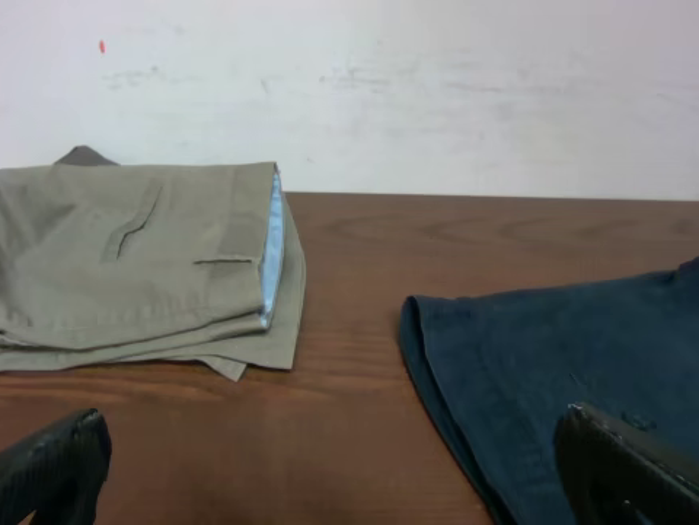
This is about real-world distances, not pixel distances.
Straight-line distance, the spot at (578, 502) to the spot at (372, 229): 45.7 cm.
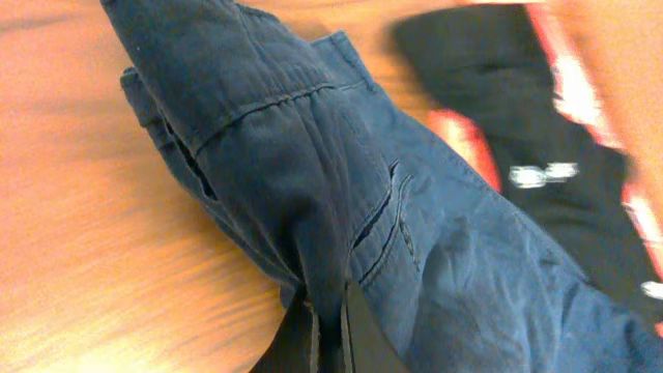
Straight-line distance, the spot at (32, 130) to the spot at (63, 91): 2.8 cm.
